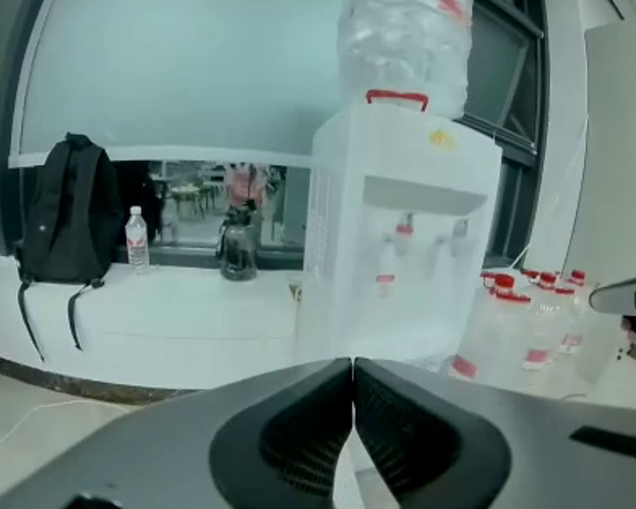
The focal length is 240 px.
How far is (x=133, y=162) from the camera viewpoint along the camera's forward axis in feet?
2.648

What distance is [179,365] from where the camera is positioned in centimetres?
65.3

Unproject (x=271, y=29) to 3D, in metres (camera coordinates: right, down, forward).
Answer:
(-0.197, -0.832, 0.703)

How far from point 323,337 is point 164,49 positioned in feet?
3.559

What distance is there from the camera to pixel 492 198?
0.370 meters

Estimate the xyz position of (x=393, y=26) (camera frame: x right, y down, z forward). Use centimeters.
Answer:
(11.3, -36.8, 28.7)

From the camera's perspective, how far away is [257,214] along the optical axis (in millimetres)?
1000

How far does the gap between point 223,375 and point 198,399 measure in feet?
2.400

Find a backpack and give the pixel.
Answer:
(70,234)

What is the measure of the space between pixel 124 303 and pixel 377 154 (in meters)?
0.743

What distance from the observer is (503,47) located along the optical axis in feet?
2.900

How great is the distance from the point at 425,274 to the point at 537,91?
58.84 inches

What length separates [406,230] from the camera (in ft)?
1.254

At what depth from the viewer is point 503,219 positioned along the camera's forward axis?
1257 millimetres

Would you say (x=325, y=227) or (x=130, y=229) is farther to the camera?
(x=130, y=229)

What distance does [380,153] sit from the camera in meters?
0.299

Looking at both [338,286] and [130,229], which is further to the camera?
[130,229]

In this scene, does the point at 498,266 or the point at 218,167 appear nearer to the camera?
the point at 218,167
